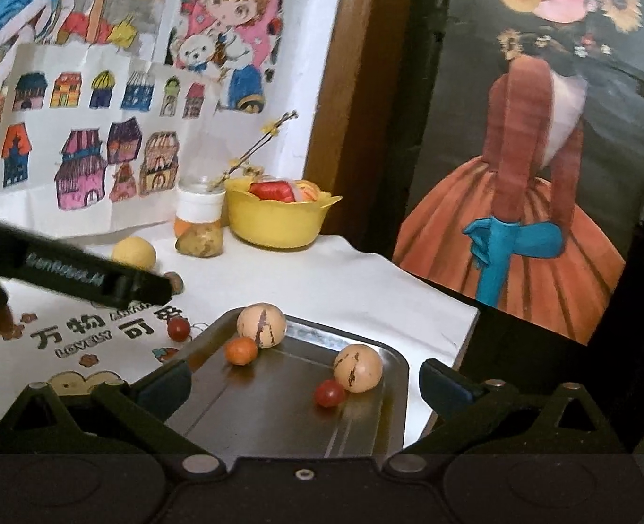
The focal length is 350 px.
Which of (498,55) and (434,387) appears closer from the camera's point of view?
(434,387)

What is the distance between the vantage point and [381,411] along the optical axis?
0.943 ft

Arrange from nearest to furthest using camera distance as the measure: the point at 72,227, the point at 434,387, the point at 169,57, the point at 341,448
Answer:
1. the point at 434,387
2. the point at 341,448
3. the point at 72,227
4. the point at 169,57

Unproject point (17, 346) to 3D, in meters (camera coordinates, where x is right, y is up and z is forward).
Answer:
(-0.293, -0.078, 0.238)

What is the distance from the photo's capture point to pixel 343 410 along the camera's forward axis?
284 mm

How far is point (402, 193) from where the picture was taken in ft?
2.87

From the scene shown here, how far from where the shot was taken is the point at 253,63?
1.924 feet

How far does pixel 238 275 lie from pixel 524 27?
2.838ft

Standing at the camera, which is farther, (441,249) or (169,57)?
(441,249)

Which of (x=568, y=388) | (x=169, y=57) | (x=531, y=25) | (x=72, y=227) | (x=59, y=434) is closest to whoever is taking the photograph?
(x=59, y=434)

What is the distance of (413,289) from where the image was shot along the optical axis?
0.59 metres

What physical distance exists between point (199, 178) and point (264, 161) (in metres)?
0.20

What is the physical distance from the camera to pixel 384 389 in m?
0.32

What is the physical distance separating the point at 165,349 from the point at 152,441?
285 mm

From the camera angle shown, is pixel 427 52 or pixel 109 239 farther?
pixel 427 52

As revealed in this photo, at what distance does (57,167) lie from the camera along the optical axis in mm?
353

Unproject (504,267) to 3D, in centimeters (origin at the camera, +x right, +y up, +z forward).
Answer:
(45.0, -1.0, 78.7)

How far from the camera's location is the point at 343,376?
30.1 cm

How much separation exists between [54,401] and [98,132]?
0.45m

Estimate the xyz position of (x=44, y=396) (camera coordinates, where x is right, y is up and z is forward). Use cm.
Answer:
(-6.8, -3.2, 6.2)

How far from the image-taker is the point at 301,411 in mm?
276

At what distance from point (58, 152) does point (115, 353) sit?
27.8 cm

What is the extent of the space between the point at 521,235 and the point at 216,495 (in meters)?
0.87
